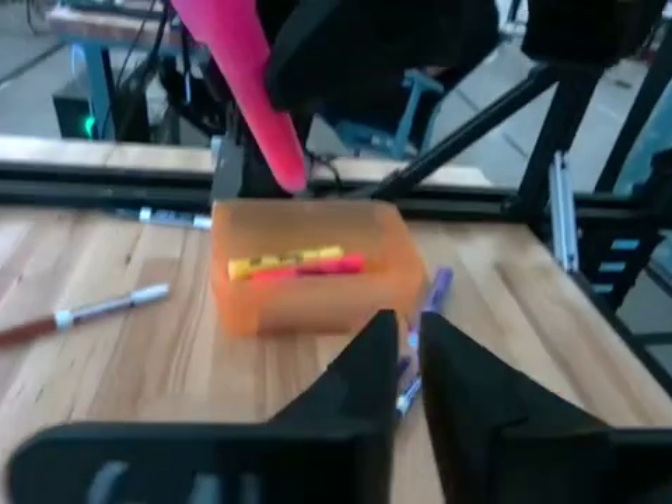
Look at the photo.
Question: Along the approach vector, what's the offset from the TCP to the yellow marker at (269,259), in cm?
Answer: roughly 33.6 centimetres

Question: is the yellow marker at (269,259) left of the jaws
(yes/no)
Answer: yes

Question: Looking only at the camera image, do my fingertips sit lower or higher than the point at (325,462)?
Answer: higher

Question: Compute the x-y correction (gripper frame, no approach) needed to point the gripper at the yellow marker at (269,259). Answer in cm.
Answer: 11.8 centimetres to the left and 10.5 centimetres down

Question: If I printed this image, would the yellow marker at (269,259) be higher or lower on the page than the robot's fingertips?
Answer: higher

